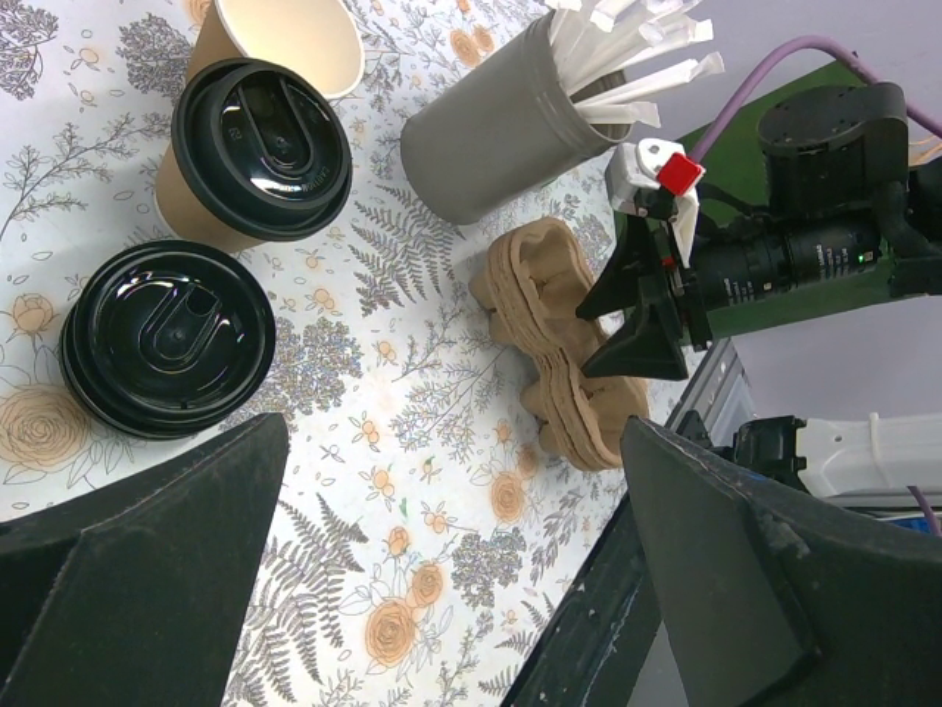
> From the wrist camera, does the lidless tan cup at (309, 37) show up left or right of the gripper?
Left.
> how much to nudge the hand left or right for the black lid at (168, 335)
0.142 m left.
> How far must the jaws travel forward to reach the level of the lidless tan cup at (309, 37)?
0.278 m.
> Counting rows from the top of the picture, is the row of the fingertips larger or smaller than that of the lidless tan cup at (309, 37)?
Larger.
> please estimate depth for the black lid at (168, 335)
0.282 m.
